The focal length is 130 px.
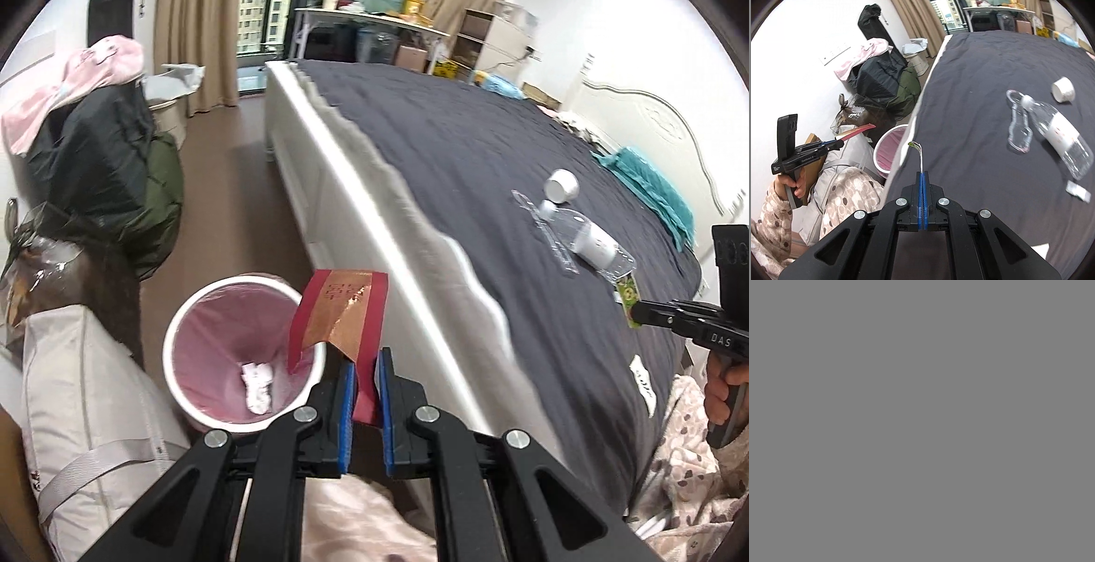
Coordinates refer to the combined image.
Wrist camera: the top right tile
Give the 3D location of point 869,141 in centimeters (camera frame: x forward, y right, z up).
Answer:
(72.1, -29.3, 1.9)

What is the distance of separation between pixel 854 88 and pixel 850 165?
589 millimetres

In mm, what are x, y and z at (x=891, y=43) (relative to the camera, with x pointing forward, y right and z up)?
(1061, -304, 1042)

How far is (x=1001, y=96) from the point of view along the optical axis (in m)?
0.271

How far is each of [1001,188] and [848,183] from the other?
364mm

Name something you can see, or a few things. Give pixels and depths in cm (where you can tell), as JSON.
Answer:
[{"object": "dark bedspread", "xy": [976, 86], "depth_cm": 31.9}, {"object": "clear plastic blister pack", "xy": [1018, 123]}, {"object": "white paper cup", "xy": [1062, 89]}, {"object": "clear plastic bottle", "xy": [1060, 135]}, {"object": "small white packet", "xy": [1078, 191]}]

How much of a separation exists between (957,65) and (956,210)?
1.548 feet

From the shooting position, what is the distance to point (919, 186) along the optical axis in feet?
0.328

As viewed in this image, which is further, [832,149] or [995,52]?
[995,52]

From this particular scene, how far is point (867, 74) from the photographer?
751 millimetres

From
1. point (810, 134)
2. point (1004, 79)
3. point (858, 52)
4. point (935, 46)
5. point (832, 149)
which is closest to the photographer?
point (832, 149)

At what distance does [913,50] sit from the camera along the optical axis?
131.2 cm

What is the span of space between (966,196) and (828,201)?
34.3 cm

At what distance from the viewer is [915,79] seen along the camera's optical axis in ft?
3.685

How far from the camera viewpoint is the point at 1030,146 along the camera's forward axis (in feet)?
0.606

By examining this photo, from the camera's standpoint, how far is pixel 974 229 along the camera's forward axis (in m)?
0.063

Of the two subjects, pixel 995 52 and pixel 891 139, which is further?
pixel 891 139
